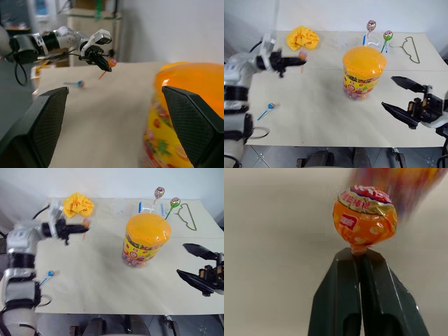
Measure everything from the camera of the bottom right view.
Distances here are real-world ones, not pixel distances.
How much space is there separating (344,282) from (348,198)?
3.7 cm

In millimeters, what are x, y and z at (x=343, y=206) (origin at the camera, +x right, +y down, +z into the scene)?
(3, -19, 83)

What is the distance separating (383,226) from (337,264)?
0.024m

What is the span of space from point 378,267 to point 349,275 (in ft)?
0.041

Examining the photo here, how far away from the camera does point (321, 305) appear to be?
2.53 inches

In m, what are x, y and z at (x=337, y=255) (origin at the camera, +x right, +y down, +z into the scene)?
(0.001, 0.002, 0.085)

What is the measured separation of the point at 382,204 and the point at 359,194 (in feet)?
0.035

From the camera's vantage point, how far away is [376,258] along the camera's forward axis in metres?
0.082

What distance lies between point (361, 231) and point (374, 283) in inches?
0.86

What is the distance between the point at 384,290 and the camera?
2.62 inches

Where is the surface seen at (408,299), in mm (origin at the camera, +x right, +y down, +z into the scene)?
(24, 16, 66)

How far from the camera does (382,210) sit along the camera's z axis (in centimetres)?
8.0

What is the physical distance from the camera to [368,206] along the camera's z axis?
0.262 ft

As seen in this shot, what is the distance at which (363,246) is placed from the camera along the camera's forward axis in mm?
84

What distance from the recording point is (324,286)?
71mm

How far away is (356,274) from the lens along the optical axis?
74 mm

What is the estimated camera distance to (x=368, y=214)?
7.9 centimetres
